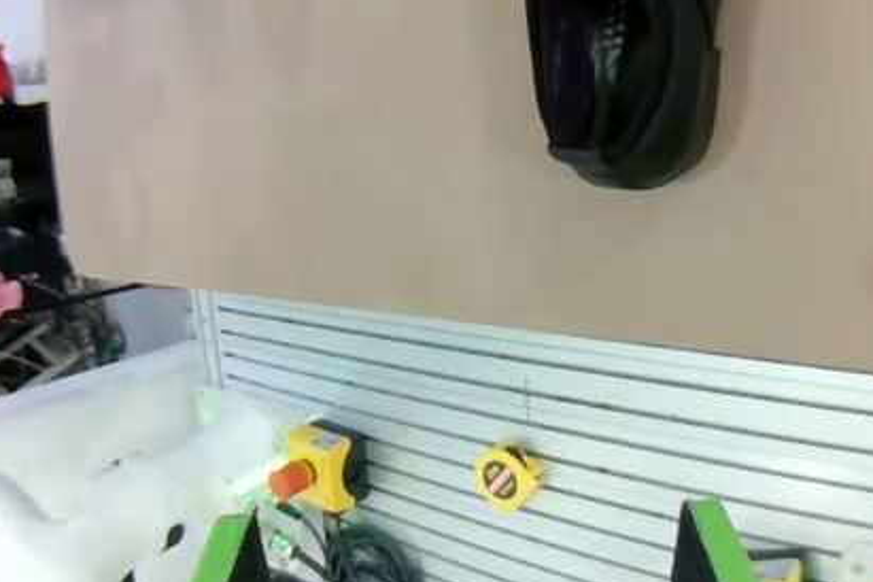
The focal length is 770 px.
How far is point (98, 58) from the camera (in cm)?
76.9
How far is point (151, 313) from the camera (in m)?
2.648
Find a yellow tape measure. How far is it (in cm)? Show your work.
Position in the image: (508, 474)
Opposite edges: (485, 453), (527, 495)
Size in the image = √((527 - 485)² + (495 - 453)²) = 59 px
Real size ≈ 5.5 cm
Depth = focal length · real size / size in the image = 770 · 5.5 / 59 = 71.8 cm
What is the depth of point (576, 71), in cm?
34.7
